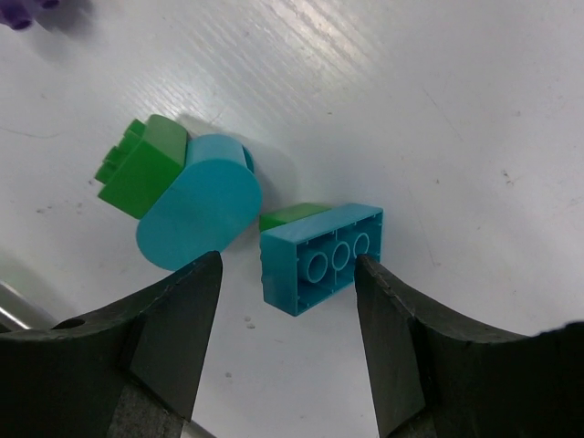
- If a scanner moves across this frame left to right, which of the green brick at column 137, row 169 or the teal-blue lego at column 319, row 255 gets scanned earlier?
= the green brick
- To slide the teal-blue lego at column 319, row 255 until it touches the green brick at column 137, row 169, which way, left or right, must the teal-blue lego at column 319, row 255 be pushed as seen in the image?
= left
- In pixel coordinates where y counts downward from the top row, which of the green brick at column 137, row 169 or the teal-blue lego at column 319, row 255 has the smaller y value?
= the green brick
